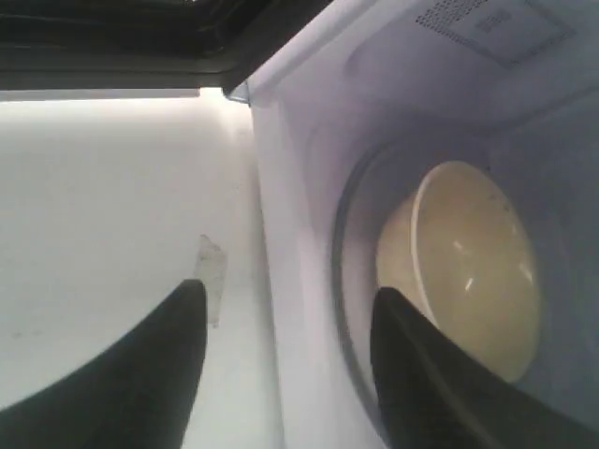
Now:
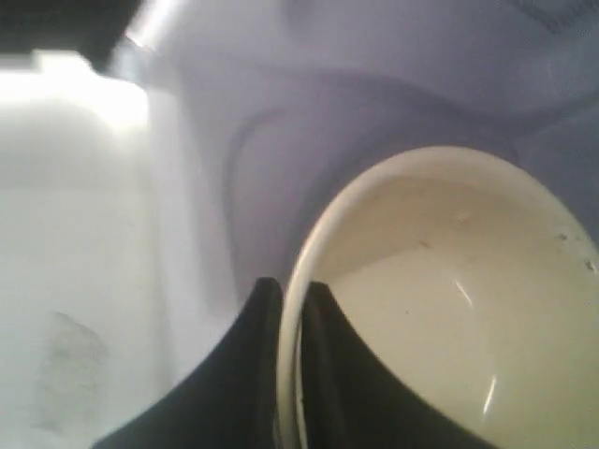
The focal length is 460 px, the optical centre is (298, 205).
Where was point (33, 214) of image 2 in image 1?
[189, 176]
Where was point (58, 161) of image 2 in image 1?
[200, 146]
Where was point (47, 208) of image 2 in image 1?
[196, 173]
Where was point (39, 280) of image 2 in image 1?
[193, 214]
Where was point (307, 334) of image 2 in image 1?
on the gripper
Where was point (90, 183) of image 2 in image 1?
[217, 161]
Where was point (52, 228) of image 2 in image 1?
[199, 186]
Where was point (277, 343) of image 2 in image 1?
on the gripper
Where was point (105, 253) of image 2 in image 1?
[225, 203]
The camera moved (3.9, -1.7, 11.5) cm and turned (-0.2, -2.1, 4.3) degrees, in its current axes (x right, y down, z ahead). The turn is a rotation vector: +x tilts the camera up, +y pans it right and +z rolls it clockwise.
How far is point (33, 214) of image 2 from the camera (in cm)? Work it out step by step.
Match in image 1: (189, 176)
Lens distortion: small
Corrected for the turn = (189, 176) rotated by (0.2, 2.1, -4.3) degrees = (205, 182)
Shift in x = 205 − 33 = 172 px
Pixels from centre = 205 − 298 = -93 px
Depth = (focal length × move right − pixels from centre × move ahead) / shift = (460 × 3.9 − (-93) × 11.5) / 172 = (1794 − (-1069.5)) / 172 = 2863.5 / 172 = 16.6 cm
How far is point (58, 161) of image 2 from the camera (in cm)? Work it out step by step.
Match in image 1: (200, 146)
Lens distortion: small
Corrected for the turn = (200, 146) rotated by (0.2, 2.1, -4.3) degrees = (213, 152)
Shift in x = 213 − 58 = 155 px
Pixels from centre = 213 − 298 = -85 px
Depth = (focal length × move right − pixels from centre × move ahead) / shift = (460 × 3.9 − (-85) × 11.5) / 155 = (1794 − (-977.5)) / 155 = 2771.5 / 155 = 17.9 cm
